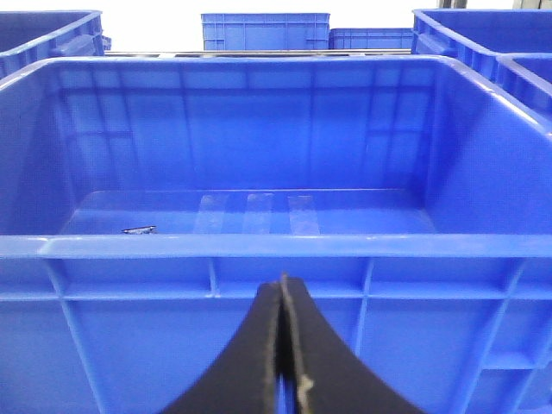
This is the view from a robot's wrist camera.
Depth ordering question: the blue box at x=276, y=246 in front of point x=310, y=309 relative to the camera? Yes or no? no
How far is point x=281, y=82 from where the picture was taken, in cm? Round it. 42 cm
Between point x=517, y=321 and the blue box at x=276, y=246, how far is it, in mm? 118 mm
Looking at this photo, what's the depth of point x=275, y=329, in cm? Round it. 9 cm
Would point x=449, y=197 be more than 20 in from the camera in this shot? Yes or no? no
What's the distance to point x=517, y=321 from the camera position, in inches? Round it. 7 in
